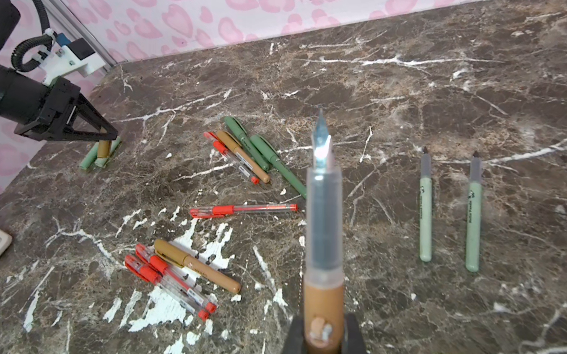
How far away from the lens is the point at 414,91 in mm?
366

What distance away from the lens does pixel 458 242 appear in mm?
254

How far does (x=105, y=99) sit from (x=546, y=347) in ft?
2.704

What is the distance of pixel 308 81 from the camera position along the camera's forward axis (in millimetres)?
461

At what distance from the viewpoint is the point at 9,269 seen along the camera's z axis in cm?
48.0

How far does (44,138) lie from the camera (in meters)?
0.440

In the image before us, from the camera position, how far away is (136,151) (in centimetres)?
53.1

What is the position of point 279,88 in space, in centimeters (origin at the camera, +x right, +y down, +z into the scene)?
(-0.4, -14.3, 48.0)

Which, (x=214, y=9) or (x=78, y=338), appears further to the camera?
(x=214, y=9)

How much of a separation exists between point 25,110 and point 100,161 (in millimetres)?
142

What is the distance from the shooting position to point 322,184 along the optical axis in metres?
0.081

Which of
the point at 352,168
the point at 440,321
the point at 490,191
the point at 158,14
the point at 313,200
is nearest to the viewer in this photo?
the point at 313,200

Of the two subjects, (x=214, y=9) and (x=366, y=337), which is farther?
(x=214, y=9)

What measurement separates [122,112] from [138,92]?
56mm

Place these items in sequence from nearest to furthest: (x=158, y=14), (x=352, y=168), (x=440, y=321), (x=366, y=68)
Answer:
(x=440, y=321), (x=352, y=168), (x=366, y=68), (x=158, y=14)

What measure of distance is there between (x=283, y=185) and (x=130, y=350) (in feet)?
0.741

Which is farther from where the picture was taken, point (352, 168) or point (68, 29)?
point (68, 29)

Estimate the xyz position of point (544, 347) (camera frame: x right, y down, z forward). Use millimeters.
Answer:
(195, 118, 199)

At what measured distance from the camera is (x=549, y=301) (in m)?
0.208

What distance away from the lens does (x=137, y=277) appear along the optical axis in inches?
15.08

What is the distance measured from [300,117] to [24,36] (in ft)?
2.308

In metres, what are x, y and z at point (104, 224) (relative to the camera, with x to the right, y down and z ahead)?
(-0.256, 0.062, 0.456)

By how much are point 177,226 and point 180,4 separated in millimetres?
487
